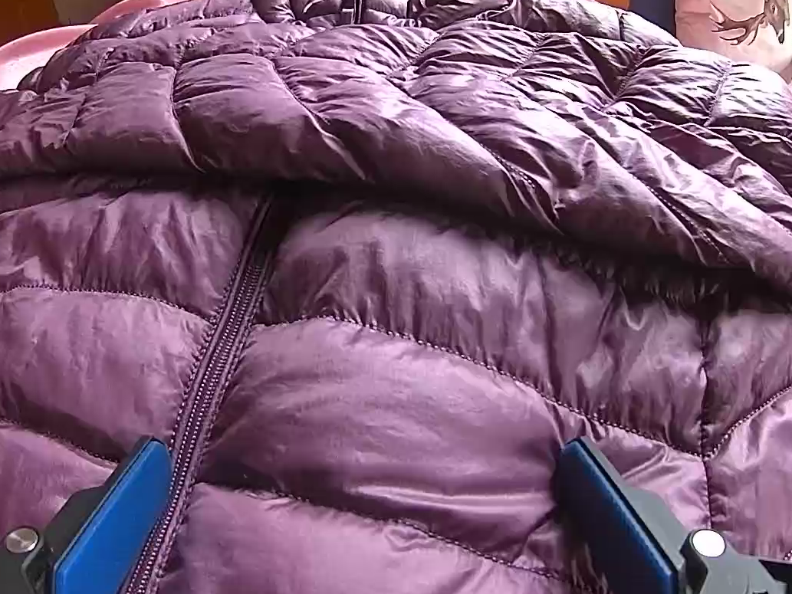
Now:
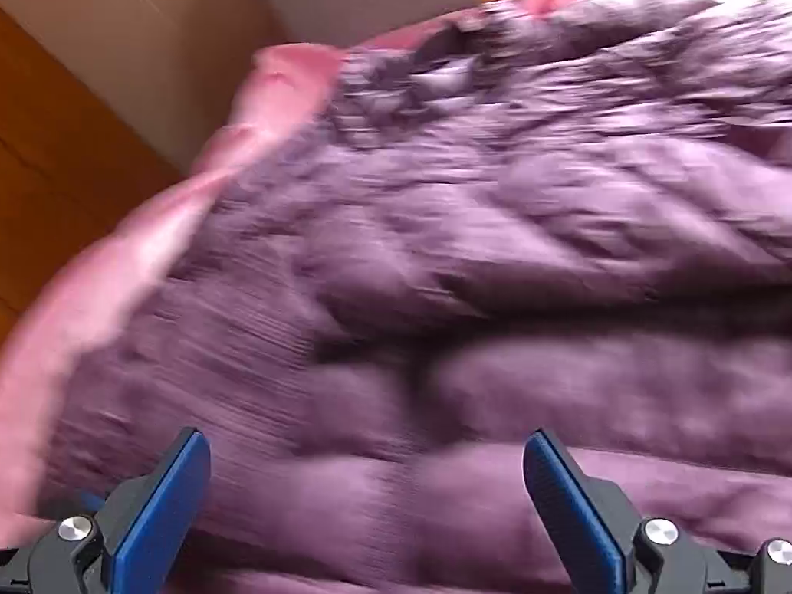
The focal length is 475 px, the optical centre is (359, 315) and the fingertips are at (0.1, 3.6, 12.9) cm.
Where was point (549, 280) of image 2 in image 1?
[460, 166]
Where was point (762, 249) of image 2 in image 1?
[687, 223]
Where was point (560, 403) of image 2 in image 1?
[440, 301]
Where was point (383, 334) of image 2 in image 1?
[251, 170]
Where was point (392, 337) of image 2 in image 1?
[259, 176]
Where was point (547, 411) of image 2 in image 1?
[422, 303]
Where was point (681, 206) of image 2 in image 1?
[612, 159]
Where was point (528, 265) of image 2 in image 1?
[443, 144]
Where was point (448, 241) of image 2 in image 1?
[362, 100]
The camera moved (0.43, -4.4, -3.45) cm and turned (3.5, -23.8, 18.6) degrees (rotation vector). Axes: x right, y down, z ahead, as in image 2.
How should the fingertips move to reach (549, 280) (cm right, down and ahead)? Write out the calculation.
Same point in image 1: (460, 166)
Lens distortion: small
Without the rotation = (460, 166) rotated by (-3.5, 23.8, -18.6) degrees = (630, 111)
Disparity in y = 111 - 280 = -169 px
Pixels from centre = 111 - 315 = -204 px
Depth = (focal length * move down - pixels from centre * move ahead) / disparity = (475 * (-4.4) - (-204) * (-3.45)) / (-169) = (-2090 - 703.8) / (-169) = -2793.8 / (-169) = 16.5 cm
Right of the camera ~ 7.0 cm
Down from the camera ~ -1.3 cm
Offset = (right, down, depth) - fingertips = (7.0, -1.3, 16.5) - (0.1, 3.6, 12.9) = (6.9, -4.9, 3.6) cm
Would closing now pinch that exact spot? no
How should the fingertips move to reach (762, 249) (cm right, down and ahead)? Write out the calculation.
Same point in image 1: (687, 223)
Lens distortion: too large to triangulate
Estimated depth ~ 11.3 cm
Right of the camera ~ 13.3 cm
Down from the camera ~ -2.2 cm
Offset = (right, down, depth) - fingertips = (13.3, -2.2, 11.3) - (0.1, 3.6, 12.9) = (13.2, -5.8, -1.6) cm
Would closing now pinch that exact spot? no
